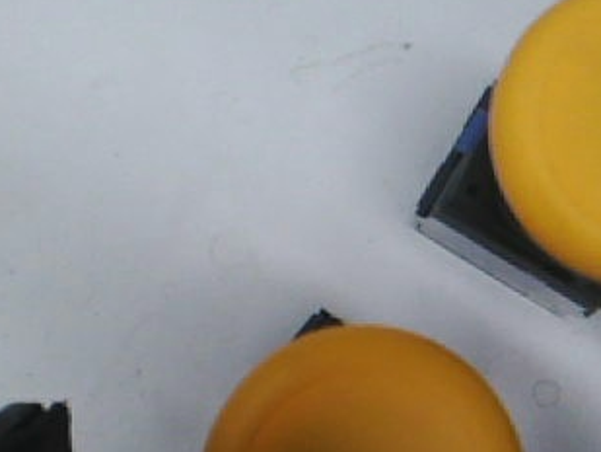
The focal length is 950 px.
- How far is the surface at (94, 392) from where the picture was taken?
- 18.5 cm
